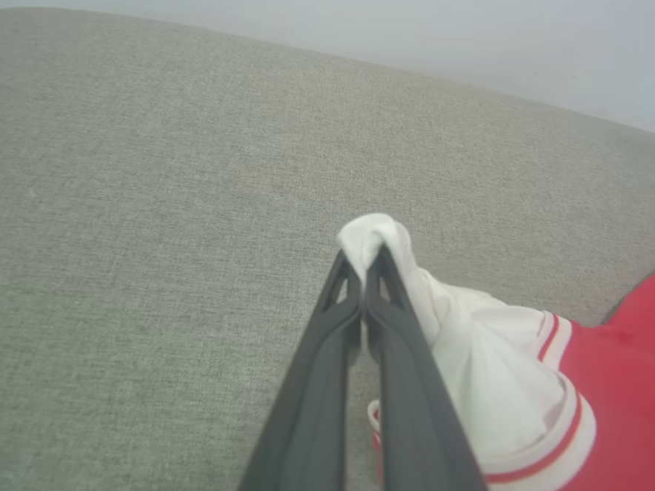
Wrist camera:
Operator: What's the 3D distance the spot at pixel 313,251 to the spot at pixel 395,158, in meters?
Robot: Roughly 0.110 m.
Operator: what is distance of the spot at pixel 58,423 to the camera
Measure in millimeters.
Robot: The depth is 156 mm.
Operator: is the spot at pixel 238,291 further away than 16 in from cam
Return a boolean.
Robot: False
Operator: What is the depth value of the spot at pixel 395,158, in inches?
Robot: I'd estimate 10.6 in.
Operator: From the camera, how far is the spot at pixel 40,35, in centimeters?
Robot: It's about 32.0 cm away.
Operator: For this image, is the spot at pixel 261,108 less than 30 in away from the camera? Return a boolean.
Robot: True
